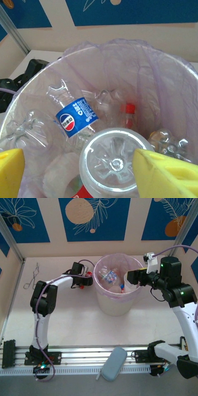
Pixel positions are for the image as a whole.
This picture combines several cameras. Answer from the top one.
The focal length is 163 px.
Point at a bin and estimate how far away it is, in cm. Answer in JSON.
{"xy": [143, 65], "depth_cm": 25.0}
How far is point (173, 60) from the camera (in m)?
0.20
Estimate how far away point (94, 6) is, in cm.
55.3
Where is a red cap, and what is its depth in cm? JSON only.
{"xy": [129, 109], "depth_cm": 33.0}
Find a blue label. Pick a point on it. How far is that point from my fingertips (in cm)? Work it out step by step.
Where the fingertips would meet: at (78, 156), depth: about 9.4 cm
Blue label: at (76, 117), depth: about 23.8 cm
Forward = object depth - fingertip depth = 23.8 - 9.4 = 14.4 cm
Right of the fingertips: about 0.0 cm
Down from the fingertips: about -0.7 cm
Distance = sqrt(forward^2 + right^2 + down^2) = sqrt(14.4^2 + 0.0^2 + (-0.7)^2) = 14.4 cm
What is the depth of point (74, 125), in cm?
23.9
